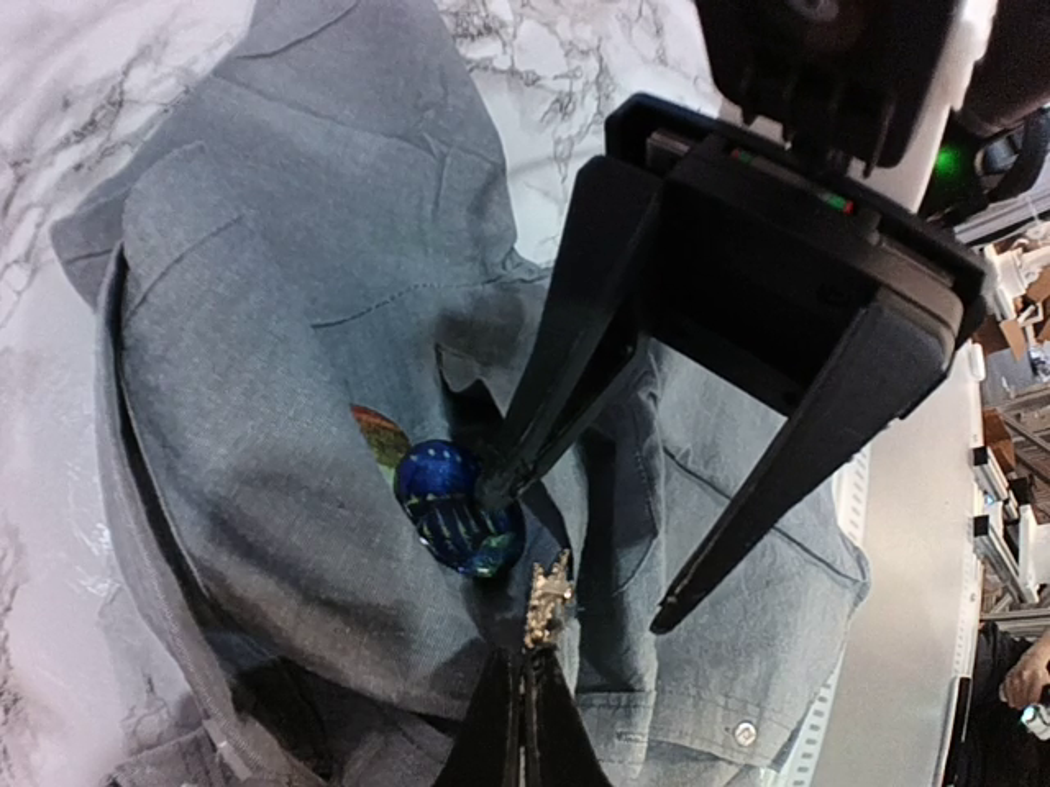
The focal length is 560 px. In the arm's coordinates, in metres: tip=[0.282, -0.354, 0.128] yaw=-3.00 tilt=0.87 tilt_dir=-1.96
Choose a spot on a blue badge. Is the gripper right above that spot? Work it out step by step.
Blue badge: pixel (476, 541)
Going straight down, the gripper lands at: (522, 674)
Offset right in the picture ≈ 0.012 m, after correcting for the viewing angle (in raw pixels, the point is left of the landing spot)
Offset up in the picture ≈ 0.026 m
Picture right, in the arm's axes = (cos(yaw), sin(yaw)) = (cos(-3.00), sin(-3.00)) = (-0.990, -0.141)
Picture up, in the arm's axes = (-sin(yaw), cos(yaw)) = (0.141, -0.990)
Move = offset right × picture right + offset up × picture up = 0.012 × (-0.990, -0.141) + 0.026 × (0.141, -0.990) = (-0.008, -0.027) m
New position = tip + move = (0.282, -0.354) + (-0.008, -0.027) = (0.274, -0.381) m
Distance to move = √((-0.008)² + (-0.027)²) = 0.028 m
Lined up (within 0.02 m)? 0.028 ≥ 0.02, so no
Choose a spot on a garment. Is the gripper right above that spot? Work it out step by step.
Garment: pixel (297, 258)
Going straight down, the gripper lands at: (522, 674)
Offset right in the picture ≈ -0.037 m
Offset up in the picture ≈ 0.123 m
Picture right, in the arm's axes = (cos(yaw), sin(yaw)) = (cos(-3.00), sin(-3.00)) = (-0.990, -0.141)
Picture up, in the arm's axes = (-sin(yaw), cos(yaw)) = (0.141, -0.990)
Move = offset right × picture right + offset up × picture up = -0.037 × (-0.990, -0.141) + 0.123 × (0.141, -0.990) = (0.054, -0.117) m
New position = tip + move = (0.282, -0.354) + (0.054, -0.117) = (0.336, -0.471) m
Distance to move = √(0.054² + (-0.117)²) = 0.129 m
Lined up (within 0.02 m)? 0.129 ≥ 0.02, so no
